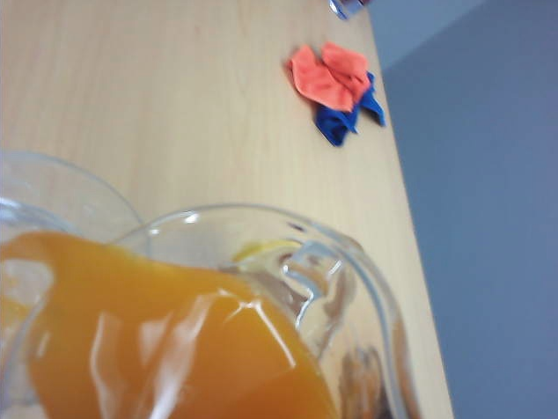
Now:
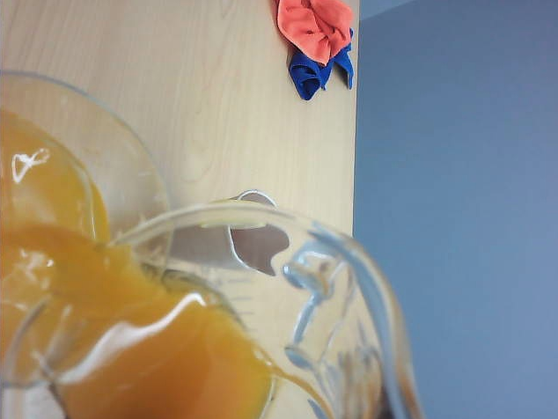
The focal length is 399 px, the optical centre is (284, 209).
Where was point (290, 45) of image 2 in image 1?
[311, 103]
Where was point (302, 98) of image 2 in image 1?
[334, 145]
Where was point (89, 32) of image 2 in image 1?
[125, 134]
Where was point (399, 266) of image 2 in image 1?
[497, 298]
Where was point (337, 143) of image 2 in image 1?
[382, 180]
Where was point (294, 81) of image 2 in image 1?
[323, 133]
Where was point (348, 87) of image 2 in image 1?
[382, 126]
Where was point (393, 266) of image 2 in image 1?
[491, 299]
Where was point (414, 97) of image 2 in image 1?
[464, 121]
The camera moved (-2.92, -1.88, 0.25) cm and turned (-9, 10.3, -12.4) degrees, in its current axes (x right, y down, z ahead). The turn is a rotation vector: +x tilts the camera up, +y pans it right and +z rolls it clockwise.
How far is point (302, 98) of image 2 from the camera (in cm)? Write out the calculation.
Same point in image 1: (334, 145)
Lens distortion: small
With the camera's turn undone = (334, 145) rotated by (9, -10.3, 12.4) degrees = (283, 85)
Disparity in x = 283 - 302 = -19 px
Pixels from centre = 283 - 284 = -1 px
Depth = (focal length * move right - pixels from centre * move ahead) / disparity = (399 * (-2.92) - (-1) * 0.25) / (-19) = (-1165.08 - (-0.25)) / (-19) = -1164.83 / (-19) = 61.3 cm
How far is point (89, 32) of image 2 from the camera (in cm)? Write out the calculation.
Same point in image 1: (125, 134)
Lens distortion: small
With the camera's turn undone = (125, 134) rotated by (9, -10.3, 12.4) degrees = (54, 10)
Disparity in x = 54 - 89 = -35 px
Pixels from centre = 54 - 284 = -230 px
Depth = (focal length * move right - pixels from centre * move ahead) / disparity = (399 * (-2.92) - (-230) * 0.25) / (-35) = (-1165.08 - (-57.5)) / (-35) = -1107.58 / (-35) = 31.6 cm
